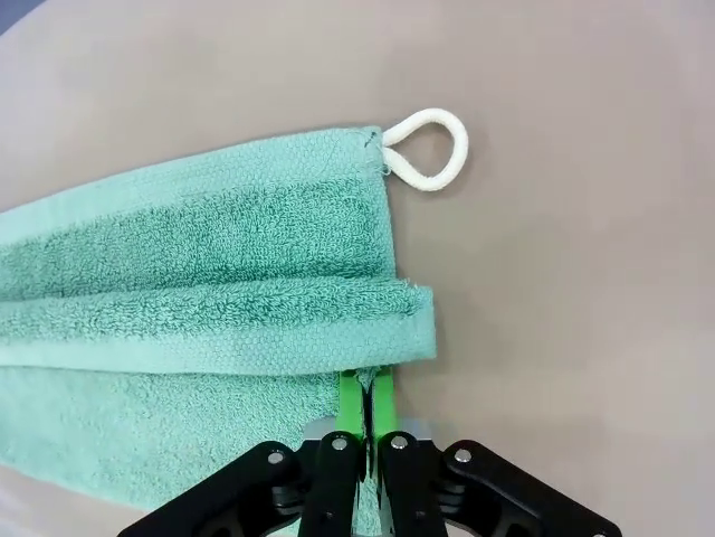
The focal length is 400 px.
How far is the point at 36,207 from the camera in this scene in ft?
0.527

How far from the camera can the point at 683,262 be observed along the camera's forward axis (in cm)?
13.1

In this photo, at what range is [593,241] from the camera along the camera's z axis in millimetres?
135

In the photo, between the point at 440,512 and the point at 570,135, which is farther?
the point at 570,135

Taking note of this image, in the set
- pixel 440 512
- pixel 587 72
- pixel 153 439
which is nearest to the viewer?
pixel 440 512

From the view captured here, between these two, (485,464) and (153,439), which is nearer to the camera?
(485,464)

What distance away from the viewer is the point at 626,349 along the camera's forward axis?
142mm

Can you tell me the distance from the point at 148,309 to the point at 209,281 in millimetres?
27

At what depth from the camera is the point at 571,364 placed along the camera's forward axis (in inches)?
5.77

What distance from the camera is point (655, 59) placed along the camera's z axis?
11.5cm

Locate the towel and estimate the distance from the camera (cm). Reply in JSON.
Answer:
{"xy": [202, 257], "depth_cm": 15.2}

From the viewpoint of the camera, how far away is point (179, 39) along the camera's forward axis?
137 mm

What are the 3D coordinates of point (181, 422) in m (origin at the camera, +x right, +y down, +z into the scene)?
(-0.080, 0.066, 0.164)

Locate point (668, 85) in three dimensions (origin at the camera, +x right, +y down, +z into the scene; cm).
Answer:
(12.6, -7.7, 11.6)

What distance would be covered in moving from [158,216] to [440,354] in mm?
126

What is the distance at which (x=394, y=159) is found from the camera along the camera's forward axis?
136 millimetres

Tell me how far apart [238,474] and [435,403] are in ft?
0.299

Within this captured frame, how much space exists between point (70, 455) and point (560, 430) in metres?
0.270
